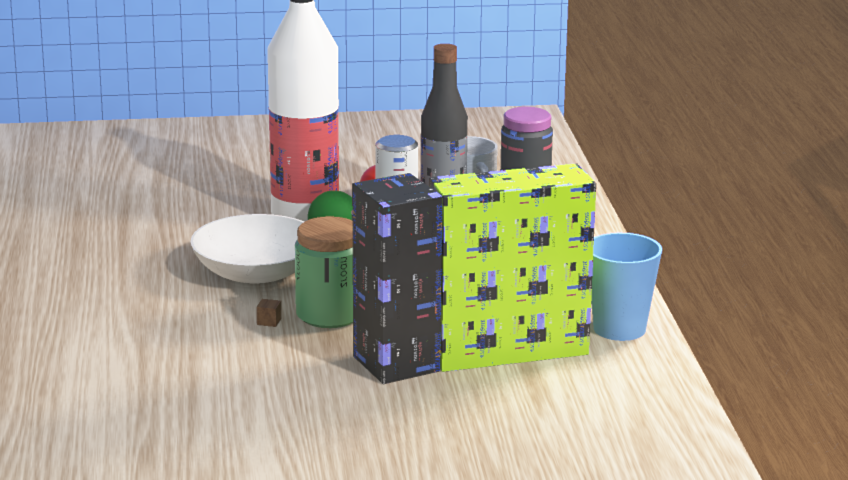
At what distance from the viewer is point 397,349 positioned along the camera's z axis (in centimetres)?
220.8

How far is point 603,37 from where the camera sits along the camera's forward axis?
537.2 cm

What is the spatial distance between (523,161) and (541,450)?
58.3 cm

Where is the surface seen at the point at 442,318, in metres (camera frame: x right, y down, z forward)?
(0.020, 0.086, 2.220)

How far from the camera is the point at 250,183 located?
9.039 feet

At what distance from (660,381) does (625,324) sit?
105mm

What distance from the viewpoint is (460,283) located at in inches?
86.93

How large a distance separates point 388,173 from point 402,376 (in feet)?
1.233

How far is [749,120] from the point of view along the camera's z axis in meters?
4.792

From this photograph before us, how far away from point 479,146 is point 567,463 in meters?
0.744

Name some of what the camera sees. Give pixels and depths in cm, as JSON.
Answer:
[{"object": "jar", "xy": [324, 272], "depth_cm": 231.1}]

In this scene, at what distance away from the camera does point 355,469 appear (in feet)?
6.716

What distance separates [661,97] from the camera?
16.198ft

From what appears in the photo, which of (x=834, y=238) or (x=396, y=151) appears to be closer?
(x=396, y=151)

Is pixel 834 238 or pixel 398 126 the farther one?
pixel 834 238

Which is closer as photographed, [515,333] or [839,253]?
[515,333]

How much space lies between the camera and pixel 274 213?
2616 mm

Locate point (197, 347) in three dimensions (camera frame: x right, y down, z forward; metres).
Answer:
(-0.256, 0.121, 2.297)
